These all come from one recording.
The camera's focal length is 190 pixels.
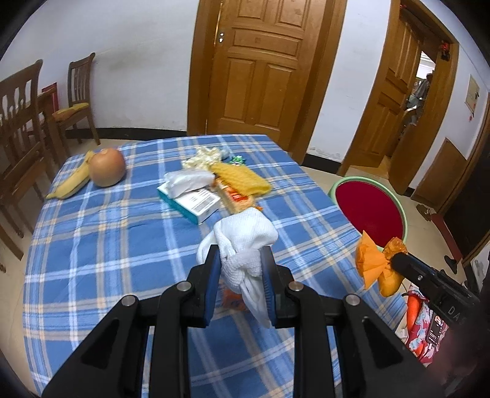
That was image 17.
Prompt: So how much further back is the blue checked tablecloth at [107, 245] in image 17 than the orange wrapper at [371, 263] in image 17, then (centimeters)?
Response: 6.7 cm

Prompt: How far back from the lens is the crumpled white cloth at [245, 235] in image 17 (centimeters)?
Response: 10.9 cm

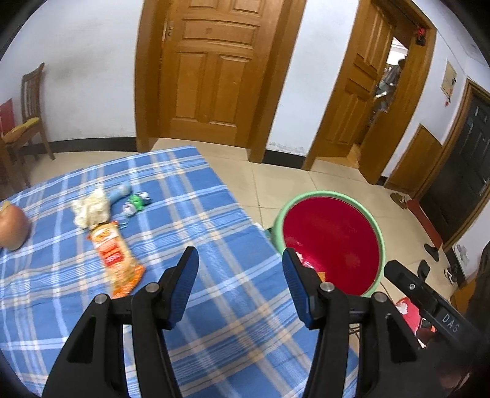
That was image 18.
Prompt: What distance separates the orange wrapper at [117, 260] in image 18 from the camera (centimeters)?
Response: 16.7 cm

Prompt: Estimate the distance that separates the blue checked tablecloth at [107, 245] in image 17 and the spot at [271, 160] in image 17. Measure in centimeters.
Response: 36.2 cm

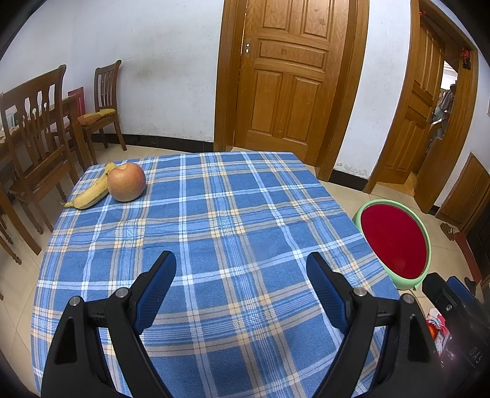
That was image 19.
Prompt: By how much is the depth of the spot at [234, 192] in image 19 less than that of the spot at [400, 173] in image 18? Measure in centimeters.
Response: 122.6 cm

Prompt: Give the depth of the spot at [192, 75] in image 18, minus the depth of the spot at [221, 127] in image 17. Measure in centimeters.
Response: -48.4 cm

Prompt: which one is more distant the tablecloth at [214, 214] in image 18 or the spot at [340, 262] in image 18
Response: the spot at [340, 262] in image 18

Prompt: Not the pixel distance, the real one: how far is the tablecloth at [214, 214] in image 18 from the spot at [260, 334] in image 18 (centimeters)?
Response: 17.4 cm

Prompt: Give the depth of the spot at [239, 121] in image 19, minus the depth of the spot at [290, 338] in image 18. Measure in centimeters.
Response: 138.4 cm

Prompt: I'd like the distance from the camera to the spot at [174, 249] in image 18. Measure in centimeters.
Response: 21.7 cm

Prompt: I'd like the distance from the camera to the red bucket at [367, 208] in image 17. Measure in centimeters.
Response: 48.7 cm

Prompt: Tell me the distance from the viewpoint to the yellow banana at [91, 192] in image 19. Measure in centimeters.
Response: 26.0 cm

